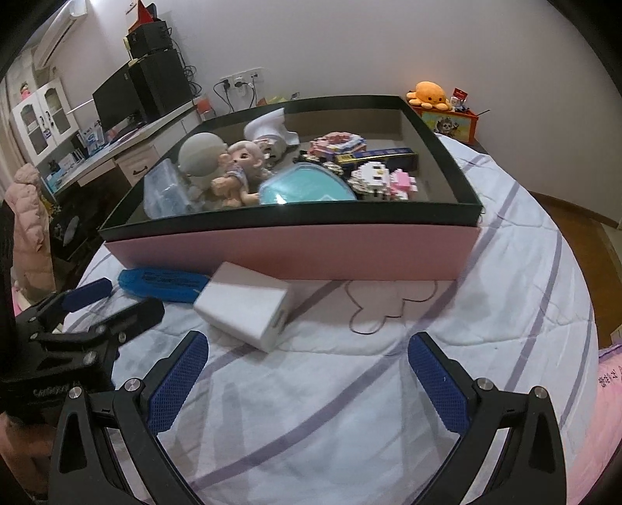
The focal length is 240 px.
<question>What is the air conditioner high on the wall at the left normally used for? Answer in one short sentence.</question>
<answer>It is used to cool or heat the air in a room.</answer>
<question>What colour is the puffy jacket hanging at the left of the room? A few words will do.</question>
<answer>Pale pink</answer>
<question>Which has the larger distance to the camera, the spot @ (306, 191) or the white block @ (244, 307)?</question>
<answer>The spot @ (306, 191)</answer>
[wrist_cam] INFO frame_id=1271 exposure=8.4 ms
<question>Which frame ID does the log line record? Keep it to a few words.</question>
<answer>Frame ID 1271</answer>
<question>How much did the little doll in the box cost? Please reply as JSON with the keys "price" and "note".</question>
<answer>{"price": null, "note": "The photo doesn't show what the doll cost, so I can't tell."}</answer>
